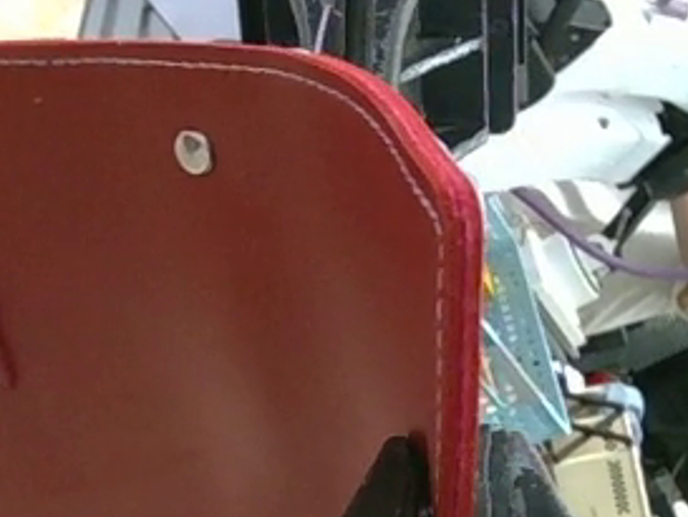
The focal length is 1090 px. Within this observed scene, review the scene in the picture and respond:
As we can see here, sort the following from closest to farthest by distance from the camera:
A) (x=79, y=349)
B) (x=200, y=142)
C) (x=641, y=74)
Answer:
(x=200, y=142) < (x=79, y=349) < (x=641, y=74)

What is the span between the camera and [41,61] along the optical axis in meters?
0.16

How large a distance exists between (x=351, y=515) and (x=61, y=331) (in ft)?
0.29

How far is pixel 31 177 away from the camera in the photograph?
0.570 ft

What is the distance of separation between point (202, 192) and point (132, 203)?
1.4 centimetres

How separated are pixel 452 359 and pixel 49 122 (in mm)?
84

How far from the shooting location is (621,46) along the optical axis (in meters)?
0.47

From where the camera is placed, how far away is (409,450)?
0.13m

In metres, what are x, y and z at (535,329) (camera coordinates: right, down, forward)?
(0.185, 0.068, 1.028)

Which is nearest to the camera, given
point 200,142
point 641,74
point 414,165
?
point 414,165

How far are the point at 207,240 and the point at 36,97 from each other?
1.28 inches

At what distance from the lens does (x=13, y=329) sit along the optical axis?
0.628 ft

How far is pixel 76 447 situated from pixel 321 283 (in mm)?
75

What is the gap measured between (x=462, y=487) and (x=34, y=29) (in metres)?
0.58

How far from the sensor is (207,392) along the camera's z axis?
18.1 cm

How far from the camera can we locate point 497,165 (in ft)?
1.74

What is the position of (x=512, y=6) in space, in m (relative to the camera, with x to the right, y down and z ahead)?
(0.043, -0.062, 0.271)

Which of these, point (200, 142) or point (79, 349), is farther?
point (79, 349)

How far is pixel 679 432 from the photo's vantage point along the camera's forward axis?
216.80 inches

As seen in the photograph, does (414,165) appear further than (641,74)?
No

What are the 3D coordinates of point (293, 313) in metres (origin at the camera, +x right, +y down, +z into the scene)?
(-0.007, 0.008, 0.158)

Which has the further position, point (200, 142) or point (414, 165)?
point (200, 142)

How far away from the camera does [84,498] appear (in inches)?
8.09
